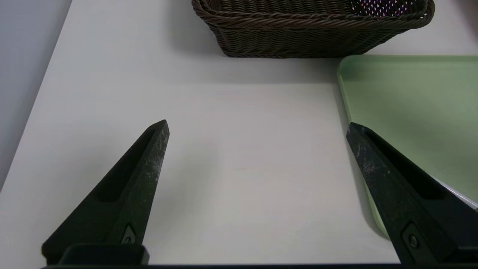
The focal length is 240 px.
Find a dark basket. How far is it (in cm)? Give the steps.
Pixel: (298, 37)
Edge pixels: (210, 29), (410, 29)
Size in pixels = 410 - 210 = 200 px
Physical size ≈ 24.4 cm
Depth = focal length × physical size / size in pixels = 240 × 24.4 / 200 = 29.3 cm
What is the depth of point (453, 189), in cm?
29.3
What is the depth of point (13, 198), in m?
0.27
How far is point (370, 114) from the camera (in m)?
0.34
